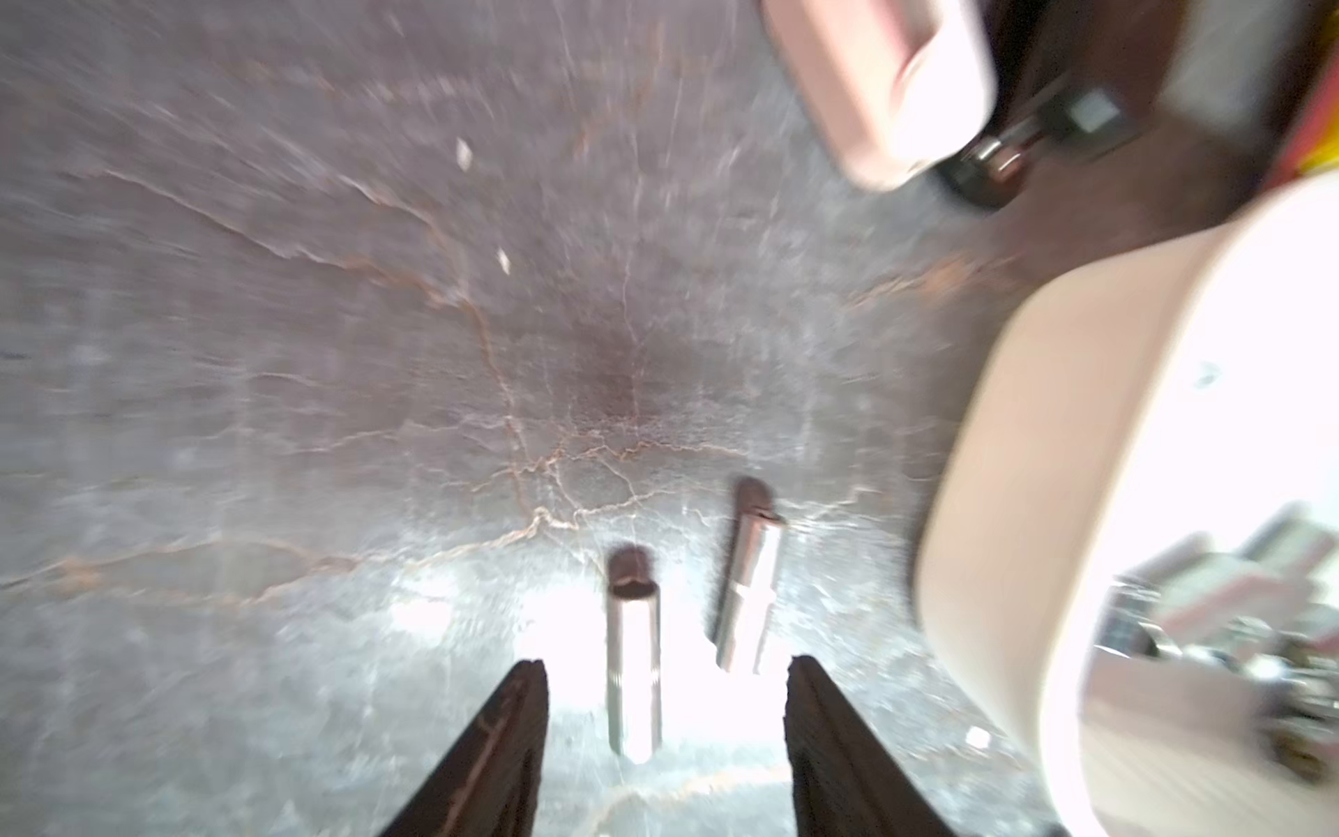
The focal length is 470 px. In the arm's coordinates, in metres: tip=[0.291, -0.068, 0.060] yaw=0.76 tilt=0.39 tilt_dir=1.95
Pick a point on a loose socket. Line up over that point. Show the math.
Loose socket: at (633, 653)
Spot straight below the gripper: (637, 561)
Error right in the image ≈ -0.002 m
Error up in the image ≈ -0.021 m
Image right, in the arm's axes = (cos(yaw), sin(yaw)) = (cos(0.76), sin(0.76)) = (0.725, 0.689)
Image up, in the arm's axes = (-sin(yaw), cos(yaw)) = (-0.689, 0.725)
Move = error right × image right + error up × image up = -0.002 × (0.725, 0.689) + (-0.021) × (-0.689, 0.725) = (0.013, -0.017) m
Target = tip + move = (0.291, -0.068) + (0.013, -0.017) = (0.304, -0.085) m
Length of the move = √(0.013² + (-0.017)²) = 0.021 m
Lined up before moving (within 0.02 m)? 0.021 ≥ 0.02, so no
